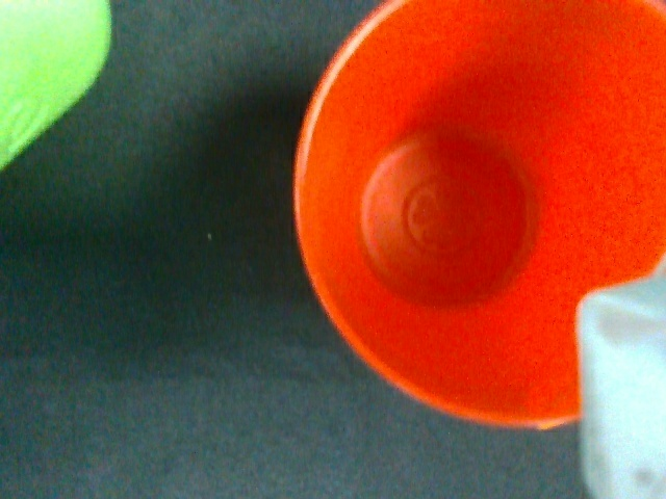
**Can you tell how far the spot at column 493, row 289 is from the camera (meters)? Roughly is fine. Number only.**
0.19

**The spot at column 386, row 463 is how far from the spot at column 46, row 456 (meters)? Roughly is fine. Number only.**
0.10

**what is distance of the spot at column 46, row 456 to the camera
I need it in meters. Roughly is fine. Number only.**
0.19

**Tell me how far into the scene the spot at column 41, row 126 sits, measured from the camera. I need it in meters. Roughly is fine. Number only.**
0.18

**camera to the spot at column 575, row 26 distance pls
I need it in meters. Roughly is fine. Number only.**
0.12

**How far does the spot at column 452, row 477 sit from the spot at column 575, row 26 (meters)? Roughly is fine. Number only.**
0.13

